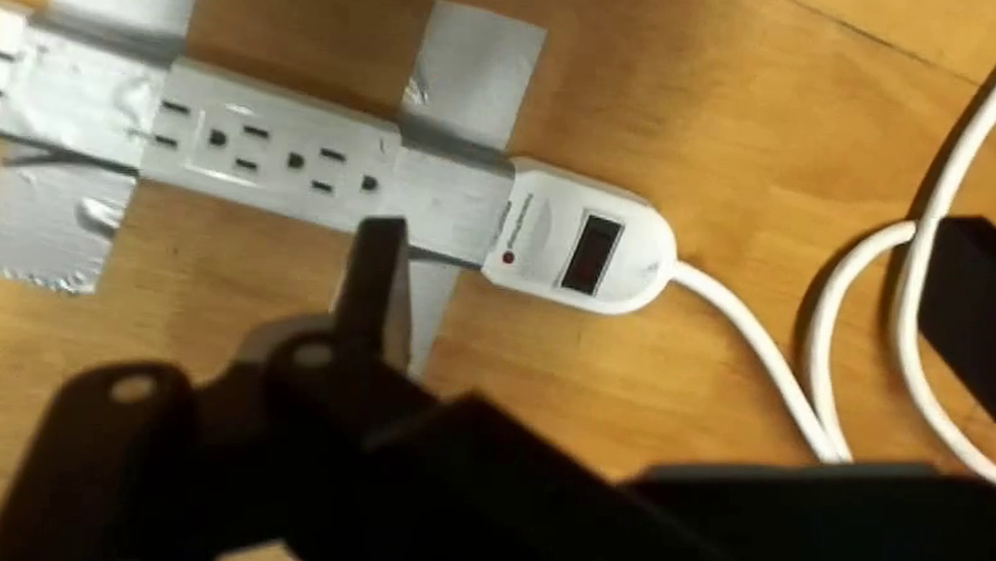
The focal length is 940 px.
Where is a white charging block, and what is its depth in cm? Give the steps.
Location: (584, 250)
Edge pixels: (568, 305), (602, 183)
Size in the image = sqrt((602 - 568)^2 + (305 - 183)^2) = 127 px
Real size ≈ 5.3 cm
Depth = focal length * real size / size in the image = 940 * 5.3 / 127 = 39.2 cm
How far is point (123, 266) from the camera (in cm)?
37.4
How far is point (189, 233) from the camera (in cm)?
37.6
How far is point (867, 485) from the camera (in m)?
0.09
